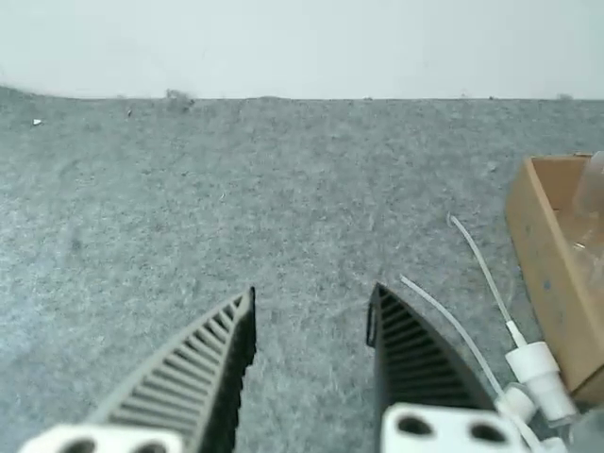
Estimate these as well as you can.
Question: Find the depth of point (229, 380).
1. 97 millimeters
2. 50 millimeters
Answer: 1

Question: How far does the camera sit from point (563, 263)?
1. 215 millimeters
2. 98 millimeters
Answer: 1

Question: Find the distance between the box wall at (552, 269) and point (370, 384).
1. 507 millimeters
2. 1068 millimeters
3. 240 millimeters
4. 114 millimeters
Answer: 4

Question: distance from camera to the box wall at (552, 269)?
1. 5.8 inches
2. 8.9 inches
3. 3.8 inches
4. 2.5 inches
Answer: 2

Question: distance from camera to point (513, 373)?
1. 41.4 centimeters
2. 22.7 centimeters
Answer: 2

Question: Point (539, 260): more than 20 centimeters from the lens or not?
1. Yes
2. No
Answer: 1

